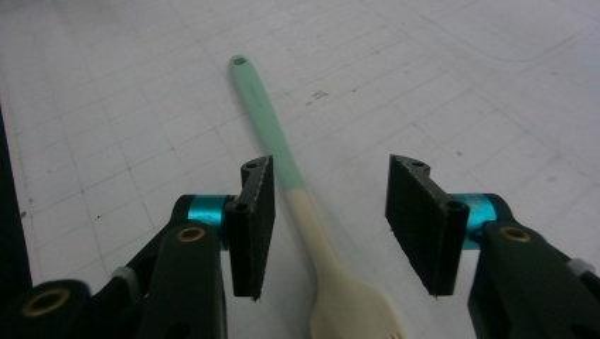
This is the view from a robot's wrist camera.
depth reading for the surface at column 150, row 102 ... 18.3 centimetres.
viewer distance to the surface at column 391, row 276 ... 12.8 centimetres.
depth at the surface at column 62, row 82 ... 19.4 centimetres.
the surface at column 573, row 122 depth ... 17.1 centimetres.
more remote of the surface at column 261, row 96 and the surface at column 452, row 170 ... The surface at column 261, row 96.
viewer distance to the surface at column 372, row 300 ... 11.8 centimetres.
